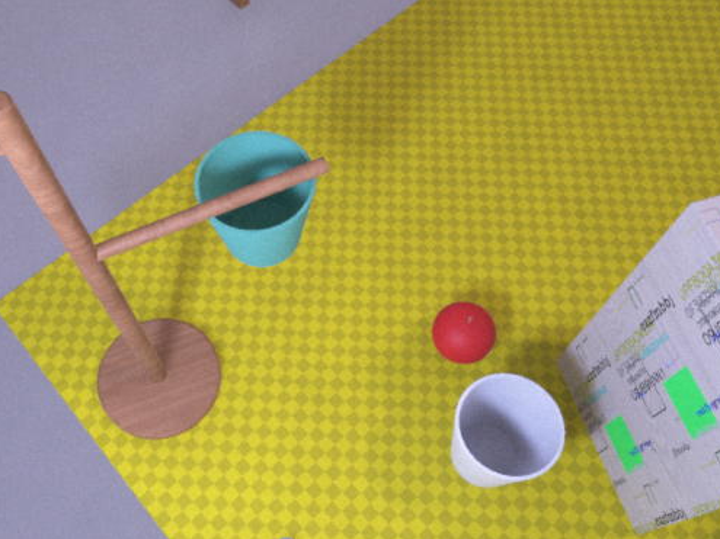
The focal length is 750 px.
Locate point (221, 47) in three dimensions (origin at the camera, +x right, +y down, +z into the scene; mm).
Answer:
(-393, -633, 2094)

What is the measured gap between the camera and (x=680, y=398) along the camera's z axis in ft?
1.97

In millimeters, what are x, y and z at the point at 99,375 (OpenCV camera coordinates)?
(-270, 110, 758)

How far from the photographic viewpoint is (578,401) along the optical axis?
2.558ft

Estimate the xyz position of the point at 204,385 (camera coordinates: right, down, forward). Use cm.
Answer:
(-16.0, 11.9, 75.9)

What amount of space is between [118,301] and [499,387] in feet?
1.14

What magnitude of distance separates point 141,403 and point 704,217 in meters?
0.53

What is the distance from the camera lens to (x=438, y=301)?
830mm

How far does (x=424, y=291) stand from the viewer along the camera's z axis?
2.738ft

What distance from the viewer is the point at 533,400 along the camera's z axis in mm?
692

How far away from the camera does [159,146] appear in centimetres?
193.7

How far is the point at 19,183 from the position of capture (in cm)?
186.6

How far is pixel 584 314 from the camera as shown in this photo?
832 millimetres

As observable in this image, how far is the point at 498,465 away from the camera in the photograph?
29.61 inches

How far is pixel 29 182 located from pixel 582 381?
55.3cm
